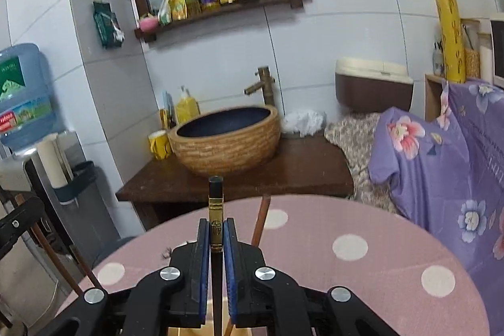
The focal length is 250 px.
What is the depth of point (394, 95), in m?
0.63
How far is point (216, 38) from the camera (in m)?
0.95
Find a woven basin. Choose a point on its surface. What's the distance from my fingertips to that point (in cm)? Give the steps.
Where the fingertips would meet: at (218, 231), depth ≈ 12.9 cm
Woven basin: at (236, 139), depth ≈ 68.0 cm
Ahead = object depth − fingertip depth = 68.0 − 12.9 = 55.1 cm
Right of the fingertips ≈ 5.4 cm
Down from the fingertips ≈ -10.5 cm
Straight-line distance = √(ahead² + right² + down²) = √(55.1² + 5.4² + (-10.5)²) = 56.4 cm
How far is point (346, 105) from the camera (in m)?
0.77
